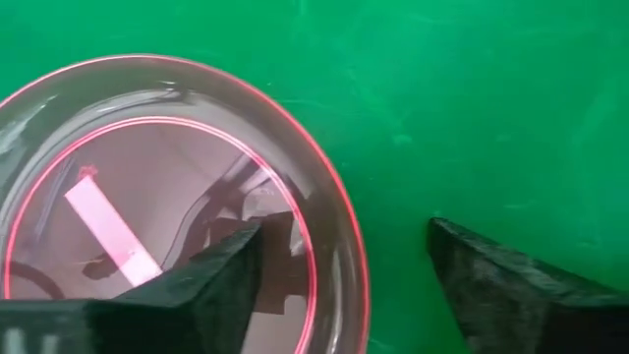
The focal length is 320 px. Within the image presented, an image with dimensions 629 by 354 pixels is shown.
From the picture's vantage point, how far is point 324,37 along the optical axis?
4.73 inches

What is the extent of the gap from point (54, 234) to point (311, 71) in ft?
0.387

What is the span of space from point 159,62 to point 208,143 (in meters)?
0.036

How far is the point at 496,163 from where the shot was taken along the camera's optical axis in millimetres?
115

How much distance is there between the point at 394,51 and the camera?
0.118 m

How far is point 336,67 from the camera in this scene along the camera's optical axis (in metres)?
0.120

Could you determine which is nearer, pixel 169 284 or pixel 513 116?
pixel 169 284

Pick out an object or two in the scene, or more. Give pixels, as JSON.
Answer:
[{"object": "see-through magenta plate", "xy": [147, 197]}]

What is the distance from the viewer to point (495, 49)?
115 mm

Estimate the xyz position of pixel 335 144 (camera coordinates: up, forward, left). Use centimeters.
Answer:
(1.3, 11.9, -0.7)

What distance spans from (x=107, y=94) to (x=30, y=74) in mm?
38

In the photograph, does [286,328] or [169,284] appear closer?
[169,284]

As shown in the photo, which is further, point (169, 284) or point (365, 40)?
point (365, 40)

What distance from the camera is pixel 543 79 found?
113 mm

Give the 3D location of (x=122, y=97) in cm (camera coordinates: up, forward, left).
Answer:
(3.2, 12.1, 7.5)

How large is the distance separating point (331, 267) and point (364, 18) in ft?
0.307

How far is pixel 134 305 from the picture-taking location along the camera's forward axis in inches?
1.78

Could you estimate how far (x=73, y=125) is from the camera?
123 millimetres
